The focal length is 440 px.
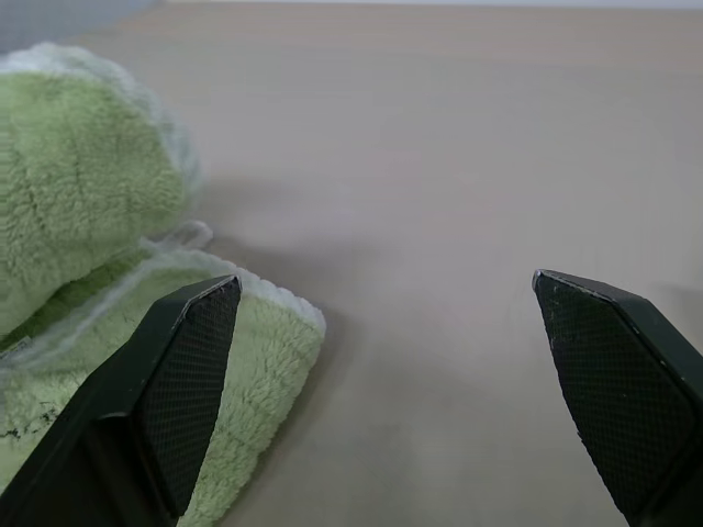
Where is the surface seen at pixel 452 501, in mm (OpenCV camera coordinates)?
(34, 76, 136)

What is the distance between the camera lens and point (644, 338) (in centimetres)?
6.8

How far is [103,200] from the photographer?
0.424 feet

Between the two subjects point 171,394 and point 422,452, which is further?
point 422,452

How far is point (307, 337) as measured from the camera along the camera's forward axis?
16.8 centimetres

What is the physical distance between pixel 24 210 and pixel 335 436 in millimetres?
121

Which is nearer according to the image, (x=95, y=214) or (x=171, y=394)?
(x=171, y=394)

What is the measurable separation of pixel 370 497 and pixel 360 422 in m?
0.026

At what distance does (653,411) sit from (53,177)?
0.148 m

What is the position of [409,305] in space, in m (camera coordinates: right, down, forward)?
(0.028, 0.019, 0.195)

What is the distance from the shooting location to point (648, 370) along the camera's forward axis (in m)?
0.065

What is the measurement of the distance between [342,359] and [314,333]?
0.058 ft

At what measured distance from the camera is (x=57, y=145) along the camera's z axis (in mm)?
120

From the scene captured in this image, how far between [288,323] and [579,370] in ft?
0.355

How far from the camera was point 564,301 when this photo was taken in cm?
9.0

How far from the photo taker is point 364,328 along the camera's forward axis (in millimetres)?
189

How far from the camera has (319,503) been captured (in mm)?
141

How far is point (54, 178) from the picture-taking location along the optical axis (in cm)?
12.0

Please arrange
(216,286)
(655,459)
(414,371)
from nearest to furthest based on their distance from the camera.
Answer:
(655,459) → (216,286) → (414,371)

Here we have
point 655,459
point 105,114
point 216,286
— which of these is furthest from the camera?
point 105,114

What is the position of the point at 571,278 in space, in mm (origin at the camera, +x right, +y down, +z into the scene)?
(48, 3, 92)

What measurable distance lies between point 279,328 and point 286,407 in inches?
1.15

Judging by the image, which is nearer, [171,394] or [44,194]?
[171,394]
